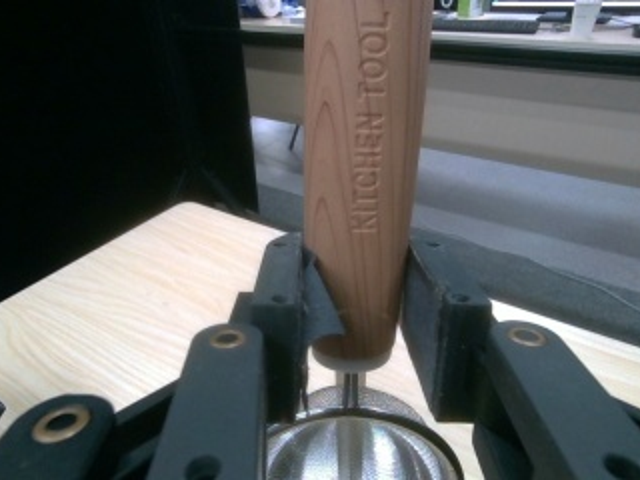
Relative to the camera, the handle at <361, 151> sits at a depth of 3.4 in.
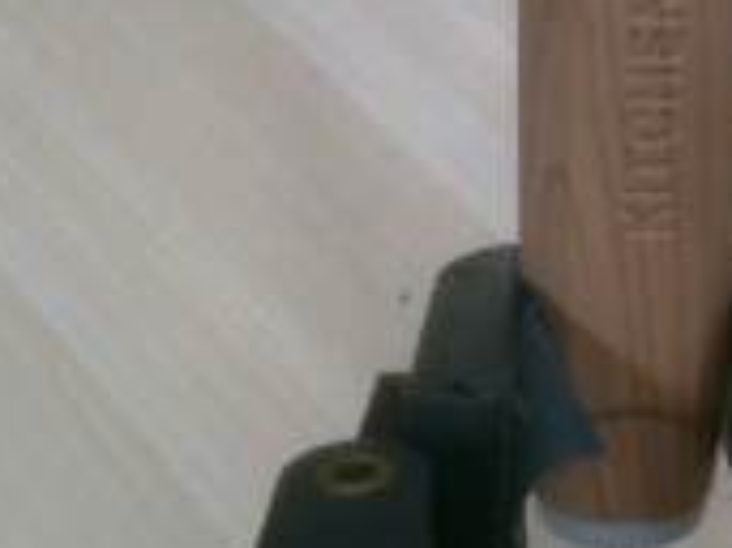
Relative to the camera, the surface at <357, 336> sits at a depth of 7.8 in.
